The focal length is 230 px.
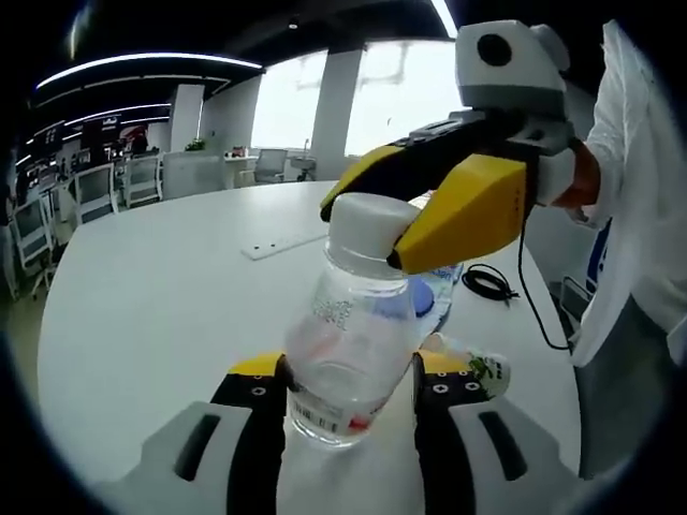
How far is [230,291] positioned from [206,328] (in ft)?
0.26

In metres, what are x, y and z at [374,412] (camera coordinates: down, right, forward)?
(0.069, 0.010, 0.082)

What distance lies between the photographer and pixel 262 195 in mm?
793

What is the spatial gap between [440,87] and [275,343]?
2.92 m

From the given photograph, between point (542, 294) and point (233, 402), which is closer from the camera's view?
point (233, 402)

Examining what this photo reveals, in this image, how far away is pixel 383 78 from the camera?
2.26 meters

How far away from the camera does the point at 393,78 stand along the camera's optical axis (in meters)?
2.20

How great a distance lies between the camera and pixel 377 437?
0.14m

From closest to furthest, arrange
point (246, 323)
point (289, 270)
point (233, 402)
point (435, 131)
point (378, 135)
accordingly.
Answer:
point (233, 402) < point (435, 131) < point (246, 323) < point (289, 270) < point (378, 135)

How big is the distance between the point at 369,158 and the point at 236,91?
584.5 cm

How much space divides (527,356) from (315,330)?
0.34 metres

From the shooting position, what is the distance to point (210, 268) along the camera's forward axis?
0.32 m

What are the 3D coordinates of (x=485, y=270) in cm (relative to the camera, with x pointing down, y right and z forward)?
(3.8, 33.1, 48.3)

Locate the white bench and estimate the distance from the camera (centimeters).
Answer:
(162,290), 24.2 centimeters

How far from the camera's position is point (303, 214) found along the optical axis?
64.3 centimetres

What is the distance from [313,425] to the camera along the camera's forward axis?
93 millimetres

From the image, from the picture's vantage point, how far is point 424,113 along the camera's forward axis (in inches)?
85.93

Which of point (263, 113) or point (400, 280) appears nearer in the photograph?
point (400, 280)

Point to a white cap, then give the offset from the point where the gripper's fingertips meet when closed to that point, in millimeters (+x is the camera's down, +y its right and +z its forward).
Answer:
[366, 224], offset (-59, 7, -62)
